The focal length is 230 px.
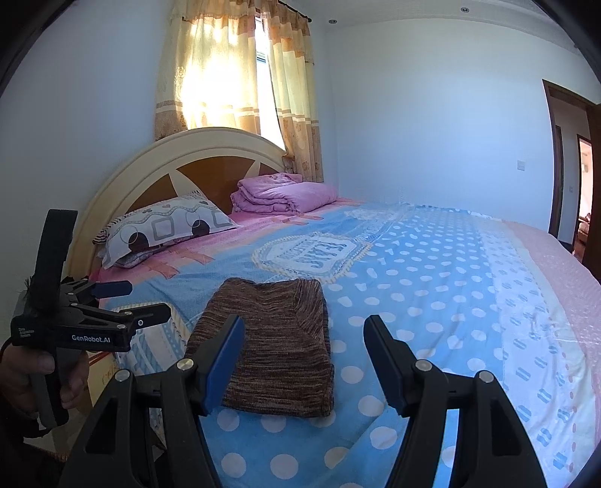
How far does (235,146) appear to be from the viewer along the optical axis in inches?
49.74

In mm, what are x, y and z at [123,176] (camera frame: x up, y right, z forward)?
(384, -837, 778)

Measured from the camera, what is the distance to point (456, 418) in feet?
0.54

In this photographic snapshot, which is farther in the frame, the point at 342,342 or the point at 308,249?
the point at 308,249

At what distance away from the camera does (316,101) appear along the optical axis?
6.104 ft

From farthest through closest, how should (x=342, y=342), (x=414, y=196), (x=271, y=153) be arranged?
(x=414, y=196), (x=271, y=153), (x=342, y=342)

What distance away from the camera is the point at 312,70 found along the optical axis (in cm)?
163.2

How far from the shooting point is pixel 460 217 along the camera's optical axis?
1049 millimetres

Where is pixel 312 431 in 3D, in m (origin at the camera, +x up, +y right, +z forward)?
(-0.181, 0.010, 0.192)

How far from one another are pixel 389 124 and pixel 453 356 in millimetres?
2392

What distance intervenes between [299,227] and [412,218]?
533mm

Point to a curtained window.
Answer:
(240, 82)

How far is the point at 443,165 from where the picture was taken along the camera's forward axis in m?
1.81

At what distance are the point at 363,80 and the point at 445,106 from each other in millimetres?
923

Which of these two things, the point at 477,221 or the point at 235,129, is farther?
the point at 235,129

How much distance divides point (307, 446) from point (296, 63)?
89.40 inches

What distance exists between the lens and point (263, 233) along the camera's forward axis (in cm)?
85.8

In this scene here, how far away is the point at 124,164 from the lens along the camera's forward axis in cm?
77.2
